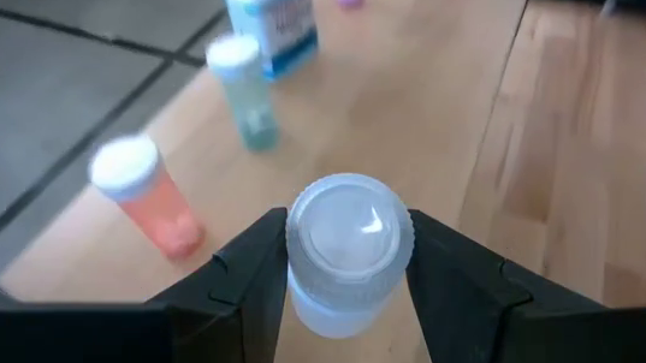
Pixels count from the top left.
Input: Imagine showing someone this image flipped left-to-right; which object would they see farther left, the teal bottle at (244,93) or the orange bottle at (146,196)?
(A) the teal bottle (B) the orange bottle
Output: (A) the teal bottle
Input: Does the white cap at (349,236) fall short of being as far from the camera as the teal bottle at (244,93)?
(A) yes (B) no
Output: (A) yes
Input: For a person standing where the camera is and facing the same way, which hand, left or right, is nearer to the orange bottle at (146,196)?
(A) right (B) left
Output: (B) left
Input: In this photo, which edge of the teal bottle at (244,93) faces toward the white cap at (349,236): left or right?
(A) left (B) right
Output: (B) right
